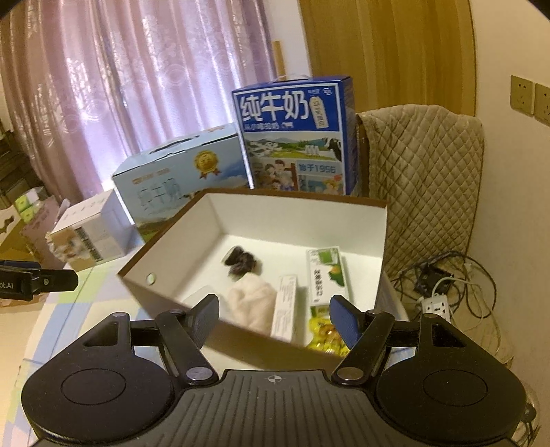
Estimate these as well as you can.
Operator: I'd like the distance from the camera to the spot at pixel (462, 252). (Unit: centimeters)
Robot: 71.5 cm
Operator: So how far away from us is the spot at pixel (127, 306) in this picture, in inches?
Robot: 17.1 in
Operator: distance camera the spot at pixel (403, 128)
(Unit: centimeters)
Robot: 51.7 cm
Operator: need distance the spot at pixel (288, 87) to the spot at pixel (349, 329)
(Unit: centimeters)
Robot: 42.9 cm
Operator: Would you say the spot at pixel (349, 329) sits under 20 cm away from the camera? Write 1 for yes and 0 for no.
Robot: 1
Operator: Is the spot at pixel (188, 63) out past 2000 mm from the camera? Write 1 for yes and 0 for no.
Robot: 0
